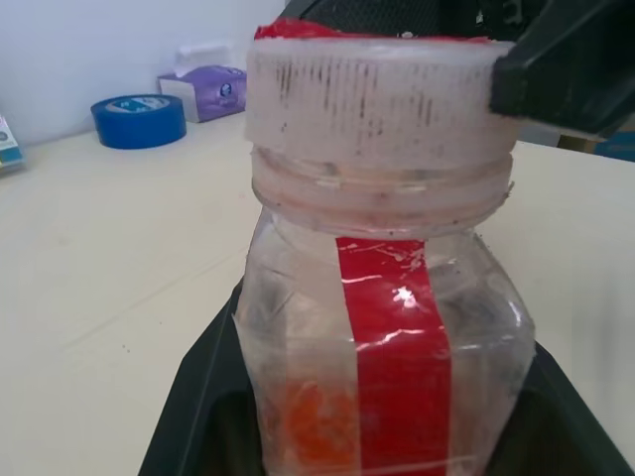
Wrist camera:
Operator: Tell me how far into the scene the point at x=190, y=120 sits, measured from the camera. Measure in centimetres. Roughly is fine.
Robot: 63 centimetres
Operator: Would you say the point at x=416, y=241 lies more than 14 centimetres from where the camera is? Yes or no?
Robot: no
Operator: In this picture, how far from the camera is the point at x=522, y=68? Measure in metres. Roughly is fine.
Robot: 0.06 metres
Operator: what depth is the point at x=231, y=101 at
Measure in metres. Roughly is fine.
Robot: 0.66 metres
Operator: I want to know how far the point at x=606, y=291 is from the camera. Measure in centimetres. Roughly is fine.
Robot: 28 centimetres
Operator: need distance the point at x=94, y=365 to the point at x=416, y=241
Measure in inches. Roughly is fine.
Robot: 9 inches
